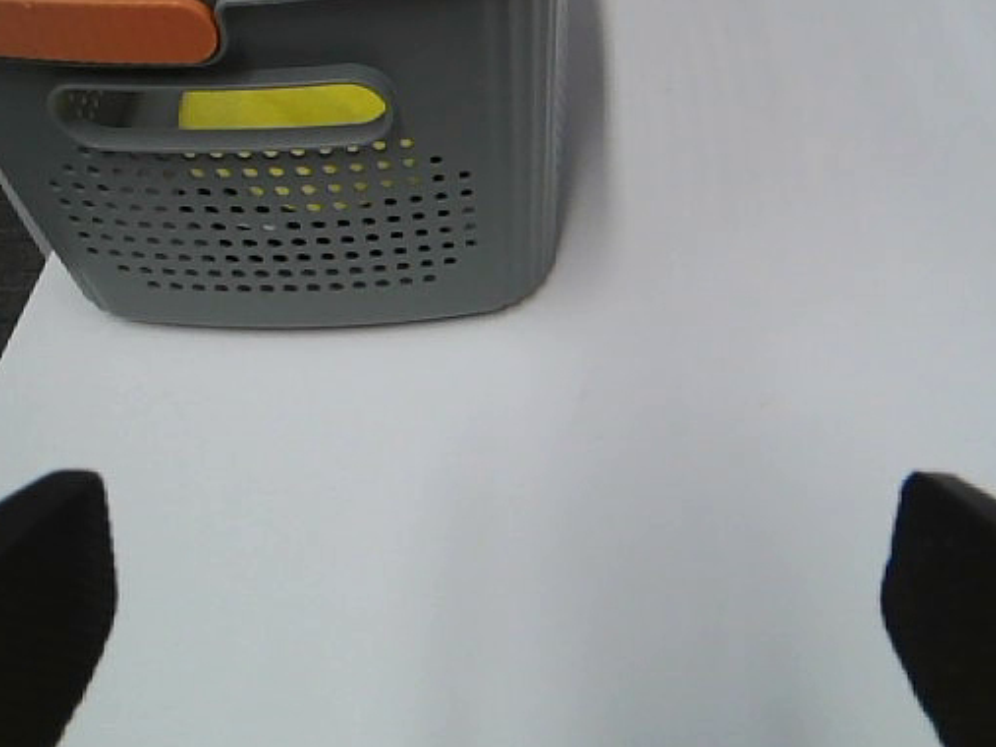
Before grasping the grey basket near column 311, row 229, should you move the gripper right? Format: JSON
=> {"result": false}
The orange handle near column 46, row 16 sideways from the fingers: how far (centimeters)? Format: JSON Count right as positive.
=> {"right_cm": -13.0}
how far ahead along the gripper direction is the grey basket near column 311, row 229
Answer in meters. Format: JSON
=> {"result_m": 0.248}
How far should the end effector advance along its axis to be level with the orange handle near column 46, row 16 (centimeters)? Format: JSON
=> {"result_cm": 19.3}
